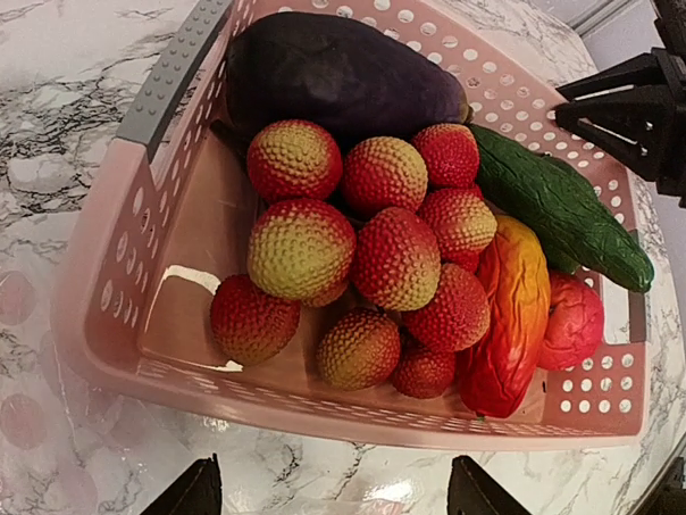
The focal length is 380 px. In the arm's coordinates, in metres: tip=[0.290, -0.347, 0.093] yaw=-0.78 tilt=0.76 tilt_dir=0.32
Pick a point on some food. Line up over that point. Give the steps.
Food: pixel (396, 256)
Where the gripper would land: (262, 433)
Error right in the image ~ 0.031 m
Error up in the image ~ 0.069 m
Image right, in the arm's axes = (cos(yaw), sin(yaw)) = (cos(-0.78), sin(-0.78)) = (0.711, -0.703)
Image up, in the arm's axes = (-sin(yaw), cos(yaw)) = (0.703, 0.711)
Move = error right * image right + error up * image up = 0.031 * (0.711, -0.703) + 0.069 * (0.703, 0.711) = (0.071, 0.027) m
Target = tip + move = (0.290, -0.347) + (0.071, 0.027) = (0.361, -0.320) m
Length of the move = sqrt(0.071**2 + 0.027**2) = 0.076 m
Lined up already (within 0.02 m)? 0.076 >= 0.02, so no
